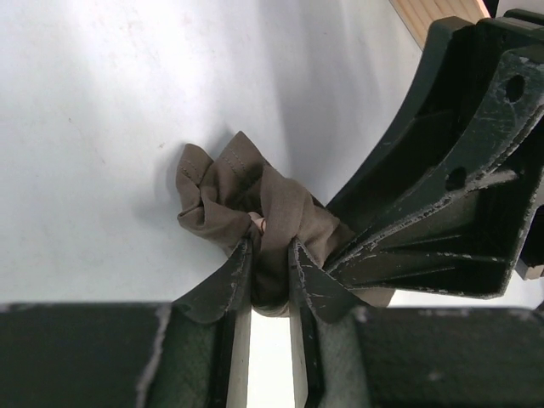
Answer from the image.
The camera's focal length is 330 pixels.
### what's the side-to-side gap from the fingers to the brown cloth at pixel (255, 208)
0.6 cm left

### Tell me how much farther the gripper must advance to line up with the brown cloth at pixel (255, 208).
1.9 cm

